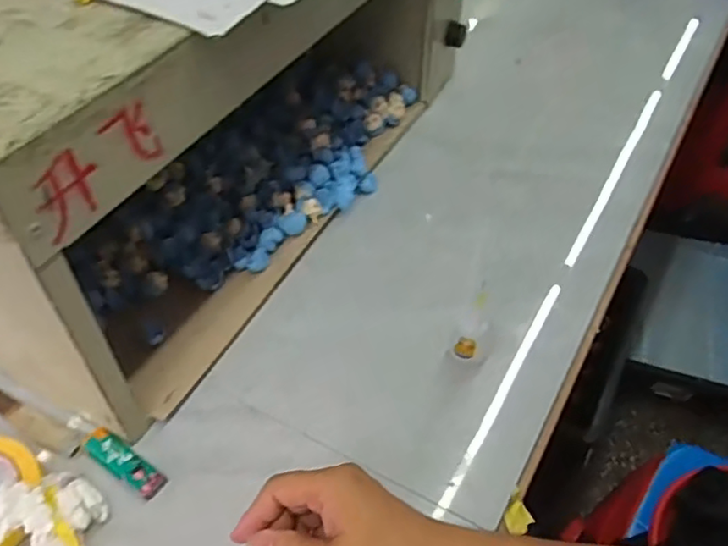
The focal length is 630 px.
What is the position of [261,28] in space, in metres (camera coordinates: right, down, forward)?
(-0.075, -0.180, 0.488)

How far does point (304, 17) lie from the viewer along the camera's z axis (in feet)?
1.687

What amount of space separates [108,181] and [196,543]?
0.271m

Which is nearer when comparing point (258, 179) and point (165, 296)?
point (165, 296)

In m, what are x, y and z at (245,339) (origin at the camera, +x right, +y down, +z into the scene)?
(-0.109, 0.063, 0.587)

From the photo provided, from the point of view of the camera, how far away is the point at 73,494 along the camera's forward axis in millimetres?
474

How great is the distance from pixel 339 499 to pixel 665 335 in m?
1.315

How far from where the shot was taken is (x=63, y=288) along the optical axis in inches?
15.67

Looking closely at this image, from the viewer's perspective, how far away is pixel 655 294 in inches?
60.23

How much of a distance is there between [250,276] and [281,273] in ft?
0.103

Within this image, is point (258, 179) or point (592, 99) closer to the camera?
point (258, 179)

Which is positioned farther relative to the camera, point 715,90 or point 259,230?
point 715,90

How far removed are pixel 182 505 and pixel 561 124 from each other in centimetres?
75.7

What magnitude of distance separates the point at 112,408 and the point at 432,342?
28.3 cm

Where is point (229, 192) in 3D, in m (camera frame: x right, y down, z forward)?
(-0.142, -0.083, 0.683)

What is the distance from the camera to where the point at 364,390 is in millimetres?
558

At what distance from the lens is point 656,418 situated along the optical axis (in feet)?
4.344

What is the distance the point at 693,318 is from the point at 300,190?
118.9 cm

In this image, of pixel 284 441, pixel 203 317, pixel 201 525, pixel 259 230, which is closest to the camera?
pixel 201 525

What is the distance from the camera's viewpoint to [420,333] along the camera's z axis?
0.589m

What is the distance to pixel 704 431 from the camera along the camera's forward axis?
1.309m

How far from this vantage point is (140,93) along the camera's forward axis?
40.4 cm

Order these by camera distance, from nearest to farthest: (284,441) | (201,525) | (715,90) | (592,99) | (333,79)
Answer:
1. (201,525)
2. (284,441)
3. (333,79)
4. (592,99)
5. (715,90)
